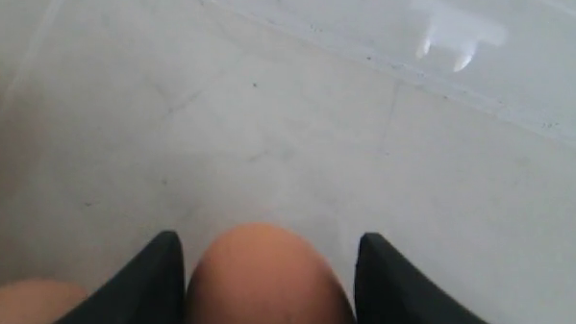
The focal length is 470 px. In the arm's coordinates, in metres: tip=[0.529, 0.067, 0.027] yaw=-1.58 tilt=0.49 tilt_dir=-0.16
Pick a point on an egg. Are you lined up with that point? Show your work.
Egg: pixel (269, 310)
Going straight down, the gripper lands at: (268, 267)
Error right in the picture: about -0.001 m
Error up in the picture: about -0.006 m
Picture right, in the arm's axes = (cos(yaw), sin(yaw)) = (cos(-1.58), sin(-1.58)) = (-0.009, -1.000)
Picture up, in the arm's axes = (-sin(yaw), cos(yaw)) = (1.000, -0.009)
Move = error right * picture right + error up * picture up = -0.001 * (-0.009, -1.000) + (-0.006) * (1.000, -0.009) = (-0.006, 0.001) m
Target = tip + move = (0.529, 0.067) + (-0.006, 0.001) = (0.523, 0.068) m
Length of the move = sqrt((-0.006)^2 + 0.001^2) = 0.006 m
Lined up (within 0.02 m)? 0.006 < 0.02, so yes
